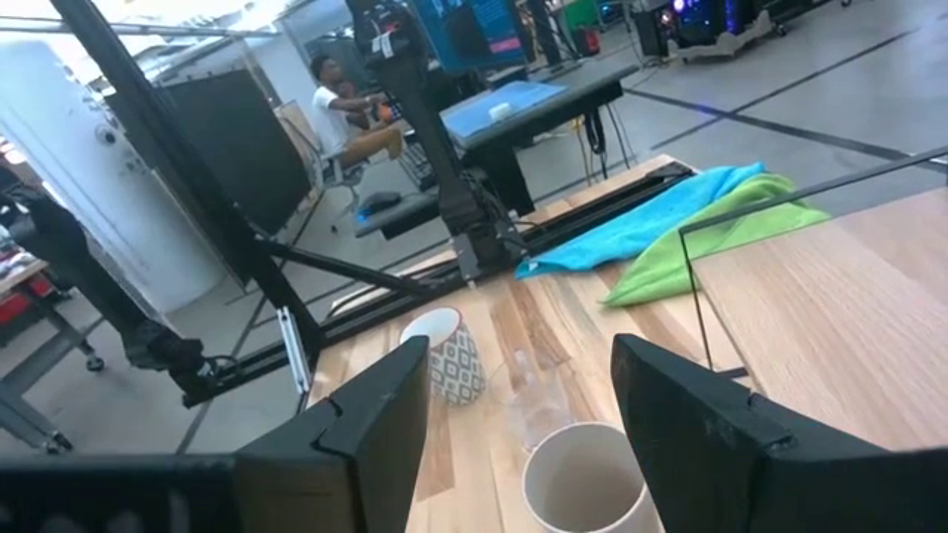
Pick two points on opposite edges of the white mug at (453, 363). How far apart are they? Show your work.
True size ≈ 12.4 cm
Edges: (422, 316), (476, 397)
Size in the image = sqrt((476 - 422)^2 + (397 - 316)^2) = 97 px
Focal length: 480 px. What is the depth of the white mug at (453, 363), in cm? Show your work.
Depth = focal length * true size / size in the image = 480 * 12.4 / 97 = 61.4 cm
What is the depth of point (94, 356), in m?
3.99
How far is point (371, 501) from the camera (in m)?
0.07
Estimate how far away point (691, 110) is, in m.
3.66
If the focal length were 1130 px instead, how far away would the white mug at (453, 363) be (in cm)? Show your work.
Depth = focal length * true size / size in the image = 1130 * 12.4 / 97 = 144.5 cm
